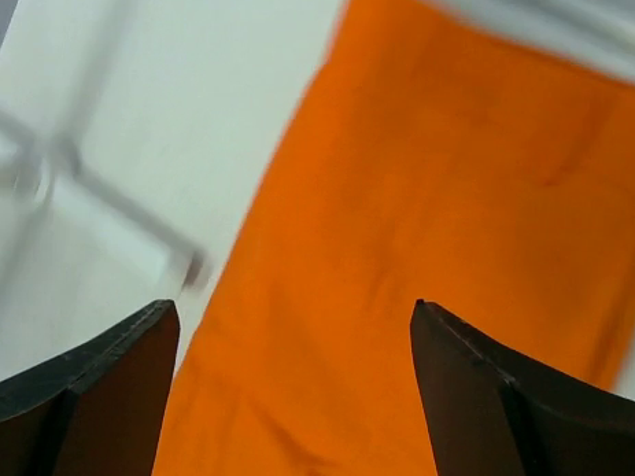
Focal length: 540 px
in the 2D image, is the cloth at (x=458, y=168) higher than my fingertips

yes

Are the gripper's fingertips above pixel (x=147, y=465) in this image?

yes

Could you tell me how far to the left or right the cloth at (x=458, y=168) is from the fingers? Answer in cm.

9.1 centimeters right

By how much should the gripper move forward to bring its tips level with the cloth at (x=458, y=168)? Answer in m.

0.142 meters

